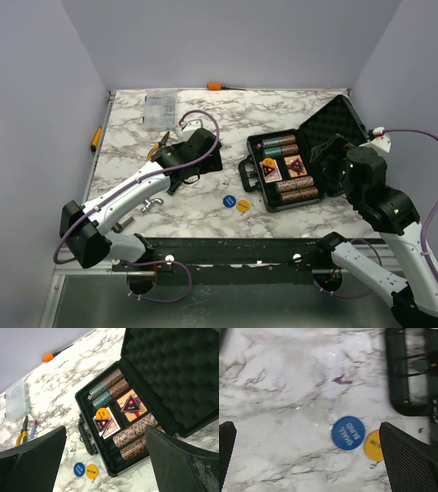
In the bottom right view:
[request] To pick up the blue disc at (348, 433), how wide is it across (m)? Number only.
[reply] 0.049
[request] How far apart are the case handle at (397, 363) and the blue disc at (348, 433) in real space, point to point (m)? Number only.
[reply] 0.114
